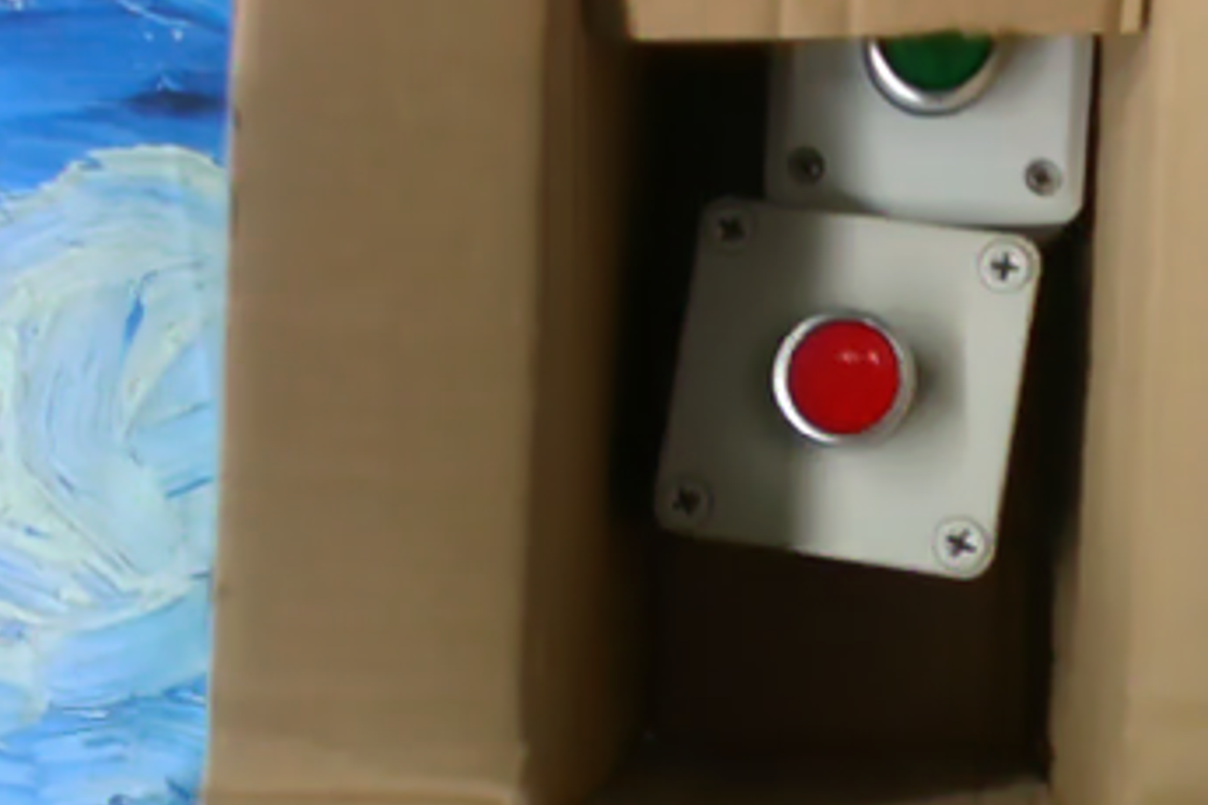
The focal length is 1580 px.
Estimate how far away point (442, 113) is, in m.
0.275
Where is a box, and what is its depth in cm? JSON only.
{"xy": [821, 754], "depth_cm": 39.7}
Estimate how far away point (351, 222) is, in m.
0.271
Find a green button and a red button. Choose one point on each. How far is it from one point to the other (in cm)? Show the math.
Green button: at (936, 64), depth: about 32.9 cm
Red button: at (842, 369), depth: about 32.2 cm
Offset in the image plane: about 6.7 cm
Depth offset = 32.9 - 32.2 = 0.7 cm
Straight-line distance = sqrt(offset in the image plane^2 + depth offset^2) = sqrt(6.7^2 + 0.7^2) = 6.7 cm
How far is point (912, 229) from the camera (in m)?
0.336
